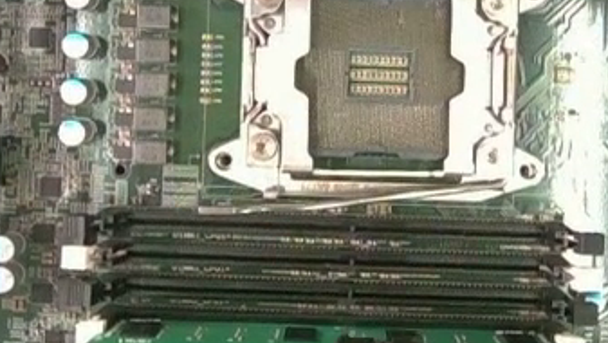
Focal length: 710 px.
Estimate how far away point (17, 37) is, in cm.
22.3
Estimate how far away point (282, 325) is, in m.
0.216
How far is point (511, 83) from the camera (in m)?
0.219
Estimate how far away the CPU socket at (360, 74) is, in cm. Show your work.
True size ≈ 8.4 cm
Opposite edges: (242, 74), (515, 74)
Size in the image = 515 − 242 = 273 px
Distance from the camera = focal length × true size ÷ size in the image = 710 × 8.4 ÷ 273 = 21.8 cm
